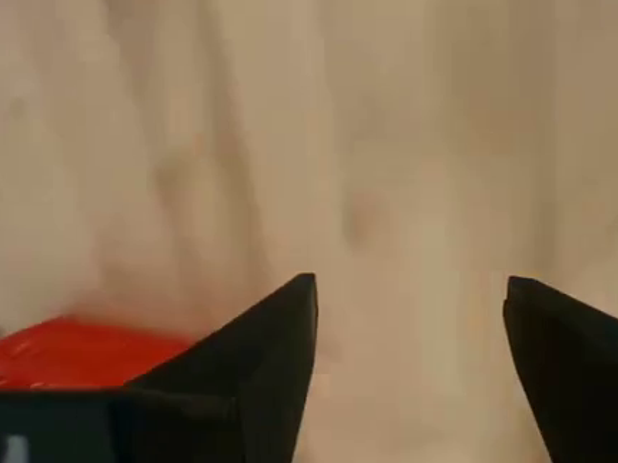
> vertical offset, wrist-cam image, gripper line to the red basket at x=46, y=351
down: 9.0 cm
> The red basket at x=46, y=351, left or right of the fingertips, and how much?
left: 17.3 cm
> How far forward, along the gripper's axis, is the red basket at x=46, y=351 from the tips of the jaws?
9.3 cm
